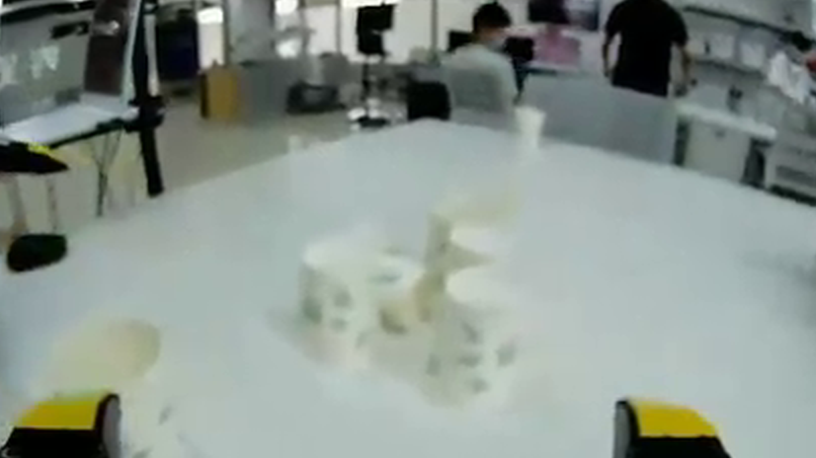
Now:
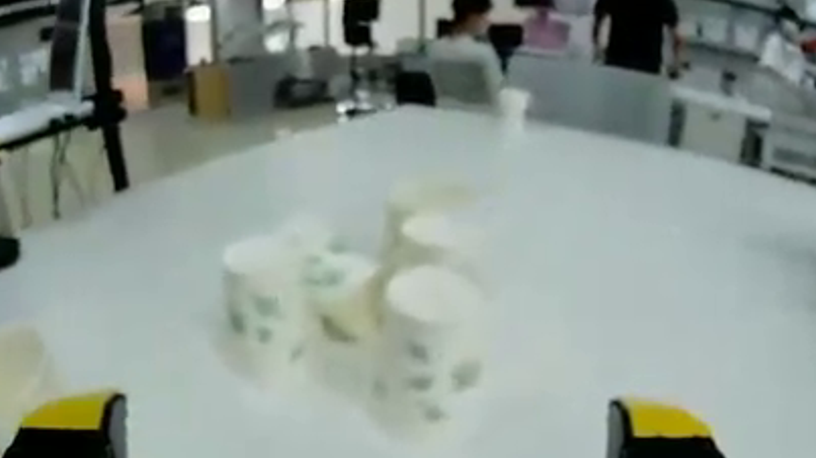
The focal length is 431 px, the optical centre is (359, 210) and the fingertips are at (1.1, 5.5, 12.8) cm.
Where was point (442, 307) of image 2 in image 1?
[494, 298]
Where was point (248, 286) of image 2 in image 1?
[326, 282]
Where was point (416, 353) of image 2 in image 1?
[469, 336]
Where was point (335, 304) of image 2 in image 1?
[391, 300]
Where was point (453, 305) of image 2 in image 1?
[501, 298]
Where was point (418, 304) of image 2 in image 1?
[474, 296]
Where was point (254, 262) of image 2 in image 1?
[330, 261]
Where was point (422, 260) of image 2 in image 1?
[466, 264]
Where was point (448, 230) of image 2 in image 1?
[486, 240]
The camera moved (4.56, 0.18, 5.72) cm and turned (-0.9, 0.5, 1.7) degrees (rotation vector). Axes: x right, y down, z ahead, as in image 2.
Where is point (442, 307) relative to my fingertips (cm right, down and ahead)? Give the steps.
In image 1: (494, 298)
Lens distortion: too large to triangulate
Depth ≈ 21.0 cm
Right of the camera ≈ 4.2 cm
Down from the camera ≈ 4.8 cm
Offset = (right, down, depth) - fingertips = (4.2, 4.8, 21.0) - (1.1, 5.5, 12.8) = (3.1, -0.7, 8.2) cm
Between the fingers? no
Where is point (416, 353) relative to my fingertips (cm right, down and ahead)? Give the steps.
In image 1: (469, 336)
Lens distortion: too large to triangulate
Depth ≈ 20.0 cm
Right of the camera ≈ 2.8 cm
Down from the camera ≈ 6.9 cm
Offset = (right, down, depth) - fingertips = (2.8, 6.9, 20.0) - (1.1, 5.5, 12.8) = (1.7, 1.4, 7.2) cm
Between the fingers? no
